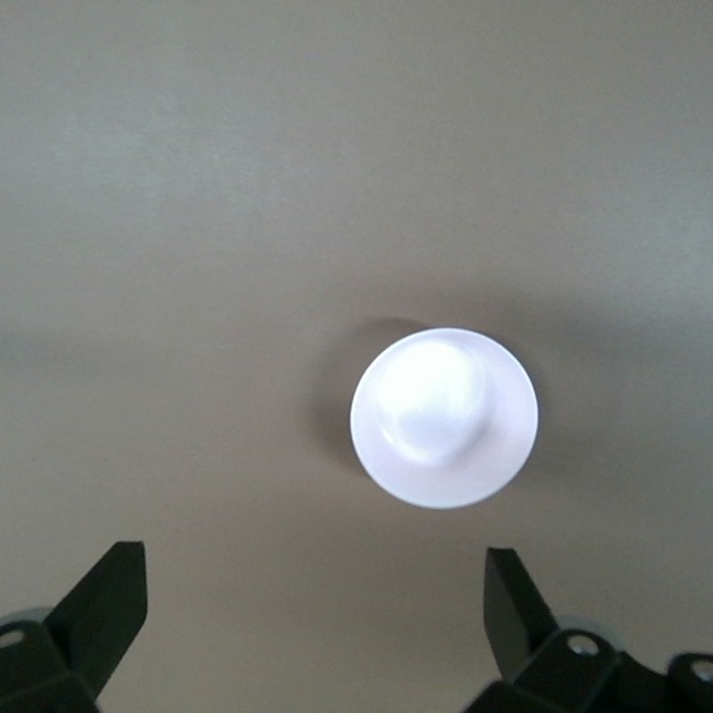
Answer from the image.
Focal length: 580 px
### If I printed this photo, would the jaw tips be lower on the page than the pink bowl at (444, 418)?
Yes

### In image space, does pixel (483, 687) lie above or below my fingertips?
Below

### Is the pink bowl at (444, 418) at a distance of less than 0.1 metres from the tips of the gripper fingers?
No

